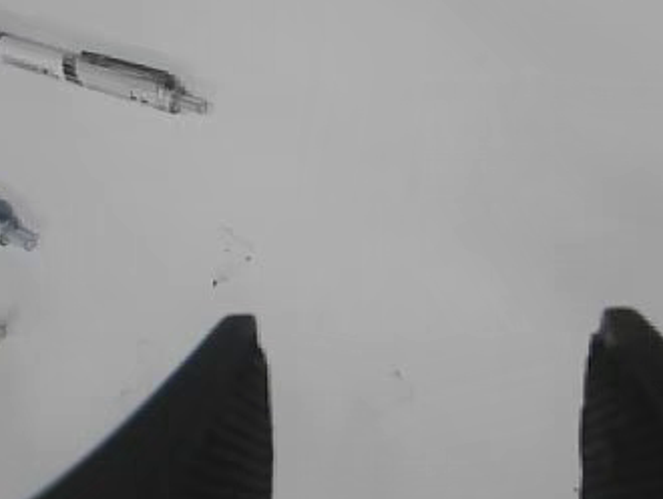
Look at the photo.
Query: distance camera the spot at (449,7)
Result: The spot at (449,7) sits about 38.5 centimetres away.
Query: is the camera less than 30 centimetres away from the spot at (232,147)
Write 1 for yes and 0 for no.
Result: 0
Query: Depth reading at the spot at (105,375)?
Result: Estimated at 44.1 centimetres.
